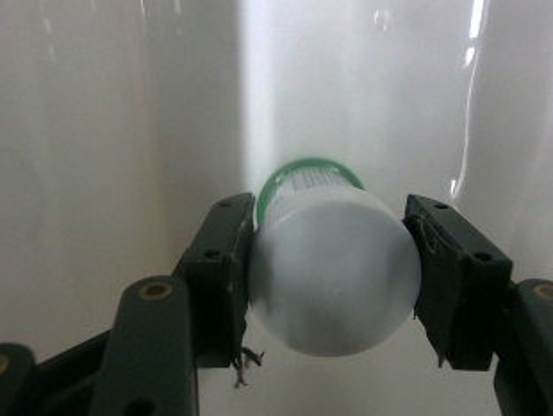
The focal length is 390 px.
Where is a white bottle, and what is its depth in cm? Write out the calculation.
Pixel: (329, 279)
Edge pixels: (264, 322), (382, 204)
Apparent size = sqrt((382 - 264)^2 + (322 - 204)^2) = 167 px
Physical size: about 3.8 cm
Depth = focal length * physical size / apparent size = 390 * 3.8 / 167 = 8.9 cm
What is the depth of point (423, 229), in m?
0.09
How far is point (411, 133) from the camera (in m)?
0.14
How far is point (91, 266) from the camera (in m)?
0.16
